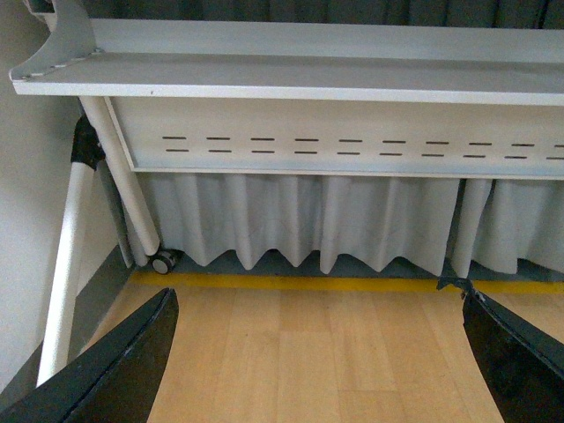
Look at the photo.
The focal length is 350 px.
The straight-line distance between the surface at (226,220) and the surface at (206,279) is 171 millimetres.
From the lens, the surface at (267,239) is about 915 millimetres away.
In camera coordinates, the surface at (331,215) has a depth of 822 millimetres.
Along the camera's viewing axis, the surface at (242,267) is 961 millimetres out.
Compared with the surface at (528,19), the surface at (113,211) is farther from the lens by 185 millimetres.
Looking through the camera, the surface at (206,279) is about 927 millimetres away.
